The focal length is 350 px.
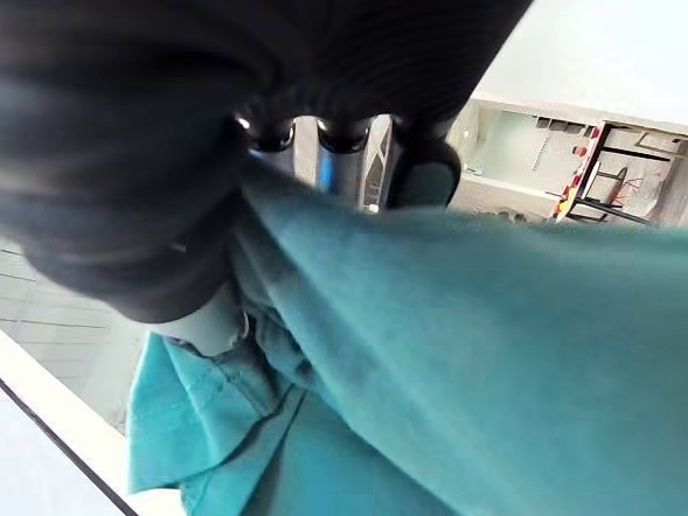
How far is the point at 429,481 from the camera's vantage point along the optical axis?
85 millimetres

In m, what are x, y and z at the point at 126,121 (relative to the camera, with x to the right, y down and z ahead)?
(-0.026, -0.016, 0.042)

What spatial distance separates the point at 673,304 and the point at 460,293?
35 millimetres

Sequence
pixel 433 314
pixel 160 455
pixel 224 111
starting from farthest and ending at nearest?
1. pixel 160 455
2. pixel 433 314
3. pixel 224 111

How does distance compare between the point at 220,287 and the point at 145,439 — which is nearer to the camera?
the point at 220,287

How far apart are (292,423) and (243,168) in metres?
0.07

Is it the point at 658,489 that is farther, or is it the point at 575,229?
the point at 575,229

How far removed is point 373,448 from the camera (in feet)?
0.30

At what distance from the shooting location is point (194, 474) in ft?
0.34

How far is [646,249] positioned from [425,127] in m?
0.05

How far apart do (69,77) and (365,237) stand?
5.5 cm

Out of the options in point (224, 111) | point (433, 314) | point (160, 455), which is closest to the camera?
point (224, 111)

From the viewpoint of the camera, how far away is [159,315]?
0.07m

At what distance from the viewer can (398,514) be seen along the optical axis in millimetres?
91

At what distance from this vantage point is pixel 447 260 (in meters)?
0.07

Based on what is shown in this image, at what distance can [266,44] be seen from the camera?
0.157 ft

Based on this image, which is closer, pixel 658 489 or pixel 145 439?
pixel 658 489

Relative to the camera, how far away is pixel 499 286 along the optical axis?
0.231 ft

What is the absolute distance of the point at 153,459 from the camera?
0.10 meters

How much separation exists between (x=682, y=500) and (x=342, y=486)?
2.76 inches

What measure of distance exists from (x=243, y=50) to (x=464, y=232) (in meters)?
0.06

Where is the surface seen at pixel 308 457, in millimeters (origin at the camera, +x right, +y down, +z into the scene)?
(-10, 55, 95)

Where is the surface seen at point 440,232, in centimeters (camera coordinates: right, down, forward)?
(2.1, -0.5, 7.9)
